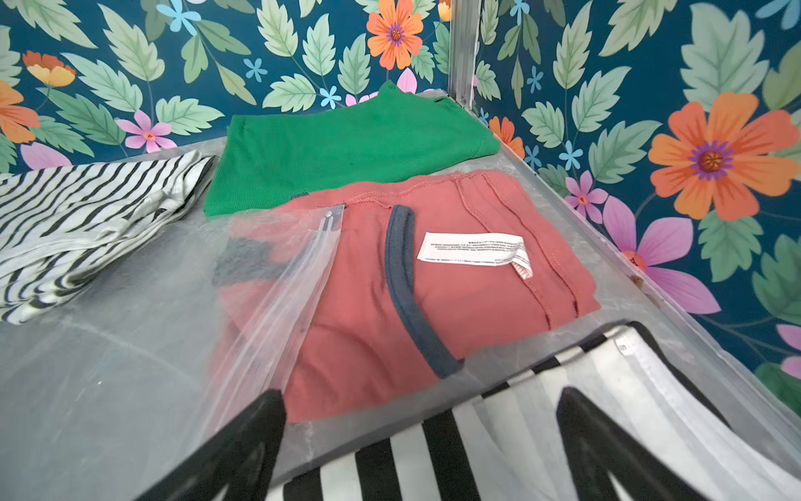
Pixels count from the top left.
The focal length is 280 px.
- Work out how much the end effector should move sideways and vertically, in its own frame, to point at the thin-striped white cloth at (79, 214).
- To line the gripper up with the thin-striped white cloth at (79, 214) in its own frame, it should move 36.4 centimeters left and 2.2 centimeters down.
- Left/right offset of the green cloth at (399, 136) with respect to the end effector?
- The side-to-side move that centers the gripper on the green cloth at (399, 136) is 1.7 centimeters left.
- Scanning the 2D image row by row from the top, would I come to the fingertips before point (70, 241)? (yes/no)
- No.
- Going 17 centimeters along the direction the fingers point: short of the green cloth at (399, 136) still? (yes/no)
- Yes
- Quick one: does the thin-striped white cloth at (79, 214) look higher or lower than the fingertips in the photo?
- In the photo, the thin-striped white cloth at (79, 214) appears higher than the fingertips.
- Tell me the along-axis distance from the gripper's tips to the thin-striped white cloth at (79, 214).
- The forward offset of the thin-striped white cloth at (79, 214) from the gripper's fingertips along the gripper's axis is 22.2 centimeters.
